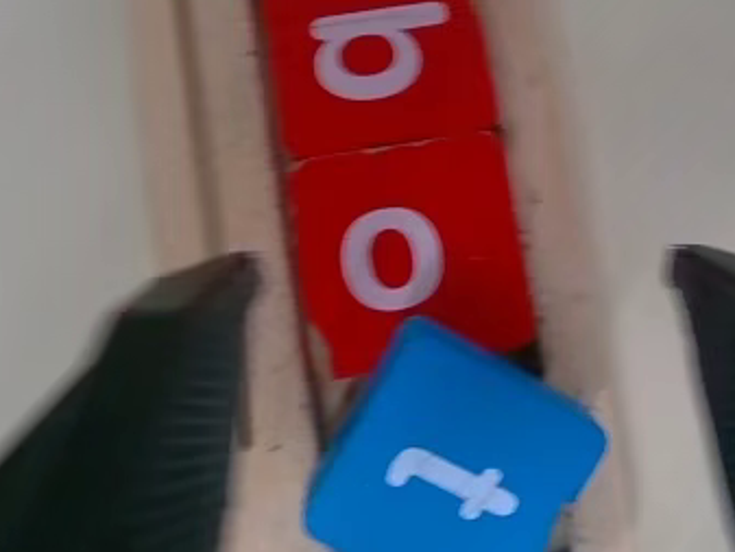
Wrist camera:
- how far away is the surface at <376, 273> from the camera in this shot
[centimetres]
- Around 11.6 cm.
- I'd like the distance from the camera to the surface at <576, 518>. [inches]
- Roughly 4.7 in.
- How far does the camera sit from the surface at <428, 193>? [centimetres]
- I'd say 11.6 cm.
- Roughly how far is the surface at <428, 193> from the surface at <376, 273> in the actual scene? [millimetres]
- It's about 13 mm.
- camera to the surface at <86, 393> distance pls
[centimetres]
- It's roughly 7.5 cm from the lens.
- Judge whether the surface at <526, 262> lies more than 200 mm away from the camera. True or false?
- false
